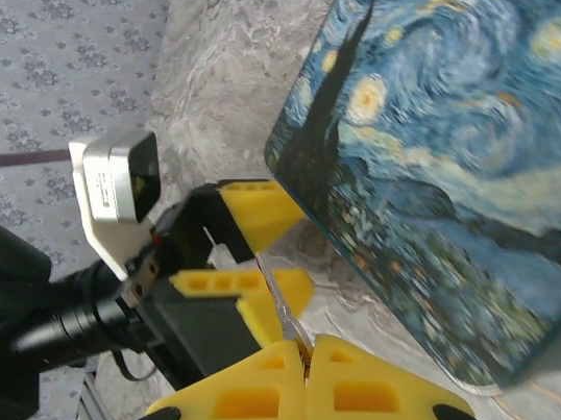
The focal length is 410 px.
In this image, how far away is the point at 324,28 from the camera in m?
0.208

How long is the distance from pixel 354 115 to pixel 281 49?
0.761ft

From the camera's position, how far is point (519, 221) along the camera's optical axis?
0.116m

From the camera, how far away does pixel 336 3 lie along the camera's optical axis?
0.204 m

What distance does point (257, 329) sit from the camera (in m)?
0.172

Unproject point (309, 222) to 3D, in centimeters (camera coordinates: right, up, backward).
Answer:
(2.2, -0.9, -30.9)

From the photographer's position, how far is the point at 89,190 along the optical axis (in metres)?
0.187

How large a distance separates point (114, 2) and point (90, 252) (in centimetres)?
42.7

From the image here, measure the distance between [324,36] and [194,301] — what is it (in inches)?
5.68

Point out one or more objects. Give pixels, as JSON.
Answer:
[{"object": "key", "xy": [285, 318]}]

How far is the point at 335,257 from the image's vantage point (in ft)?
0.922

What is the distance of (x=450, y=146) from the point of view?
0.139 metres

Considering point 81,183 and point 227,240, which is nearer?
point 81,183

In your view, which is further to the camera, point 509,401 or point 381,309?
point 381,309

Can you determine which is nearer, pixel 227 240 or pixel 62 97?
pixel 227 240

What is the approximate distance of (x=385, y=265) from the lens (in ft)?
0.506

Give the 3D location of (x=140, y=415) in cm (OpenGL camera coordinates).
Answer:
(-17.1, -25.1, -50.5)

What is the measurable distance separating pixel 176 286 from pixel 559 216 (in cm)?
15.0
